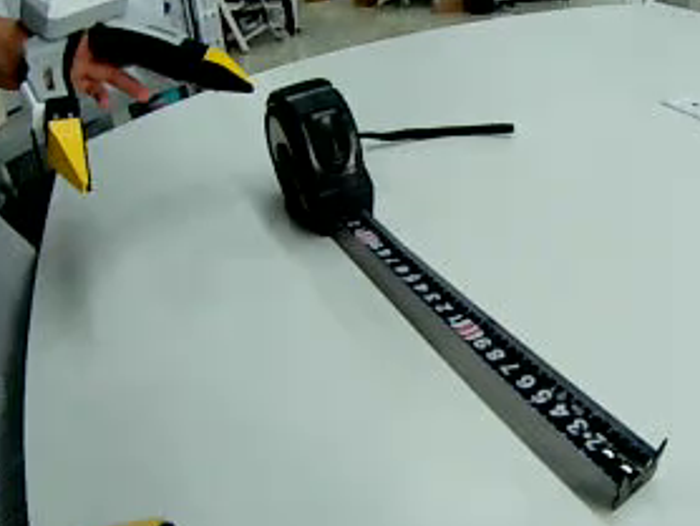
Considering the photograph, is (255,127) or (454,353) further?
(255,127)

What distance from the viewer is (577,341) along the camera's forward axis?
0.227 meters

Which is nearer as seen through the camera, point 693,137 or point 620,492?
point 620,492

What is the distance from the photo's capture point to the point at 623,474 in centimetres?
15.7

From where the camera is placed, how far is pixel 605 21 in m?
0.754

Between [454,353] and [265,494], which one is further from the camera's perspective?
[454,353]

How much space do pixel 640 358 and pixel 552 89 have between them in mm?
372

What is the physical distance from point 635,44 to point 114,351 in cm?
72.2

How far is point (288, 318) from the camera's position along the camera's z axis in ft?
0.919

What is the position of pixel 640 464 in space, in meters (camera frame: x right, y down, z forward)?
(0.099, 0.072, 0.157)

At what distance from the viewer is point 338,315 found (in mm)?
275

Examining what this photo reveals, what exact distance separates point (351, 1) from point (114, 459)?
576.1cm

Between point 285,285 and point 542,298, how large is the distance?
142 mm

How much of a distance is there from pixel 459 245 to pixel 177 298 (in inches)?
6.81

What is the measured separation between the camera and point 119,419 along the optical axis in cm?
24.3

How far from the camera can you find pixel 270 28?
4.319 meters

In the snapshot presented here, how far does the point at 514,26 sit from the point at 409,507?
2.529 feet

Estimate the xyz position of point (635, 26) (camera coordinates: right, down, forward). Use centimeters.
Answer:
(44.9, -40.3, 72.4)

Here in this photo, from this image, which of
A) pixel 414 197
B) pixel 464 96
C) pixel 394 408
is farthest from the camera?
pixel 464 96

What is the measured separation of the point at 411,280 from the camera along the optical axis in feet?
0.877

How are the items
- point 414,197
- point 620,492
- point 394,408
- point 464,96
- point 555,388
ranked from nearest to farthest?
point 620,492 < point 555,388 < point 394,408 < point 414,197 < point 464,96

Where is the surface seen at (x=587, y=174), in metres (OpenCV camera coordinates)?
(0.167, -0.065, 0.348)

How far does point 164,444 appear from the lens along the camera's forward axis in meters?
0.226
